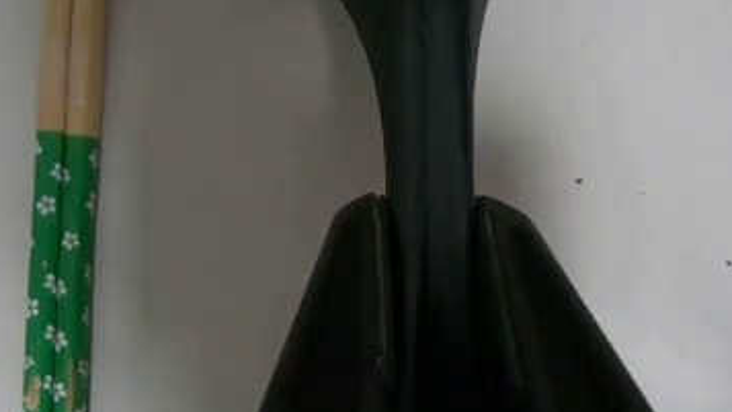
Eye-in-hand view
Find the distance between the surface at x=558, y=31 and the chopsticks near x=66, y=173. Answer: About 12.2 cm
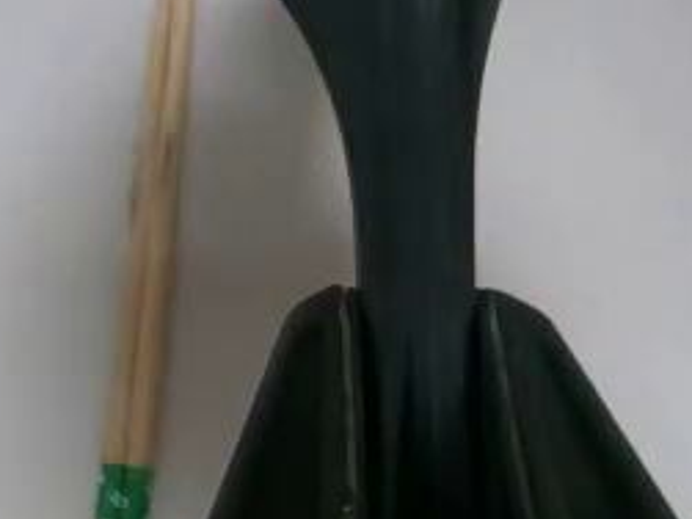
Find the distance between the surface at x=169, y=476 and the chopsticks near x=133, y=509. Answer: About 1.2 cm
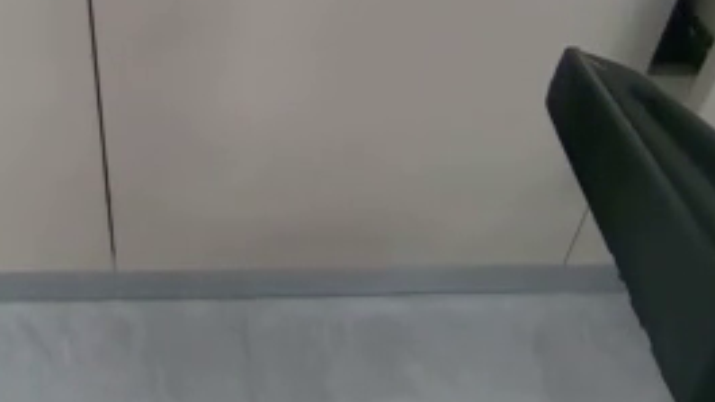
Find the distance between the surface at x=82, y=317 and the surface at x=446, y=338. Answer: About 33.0 cm
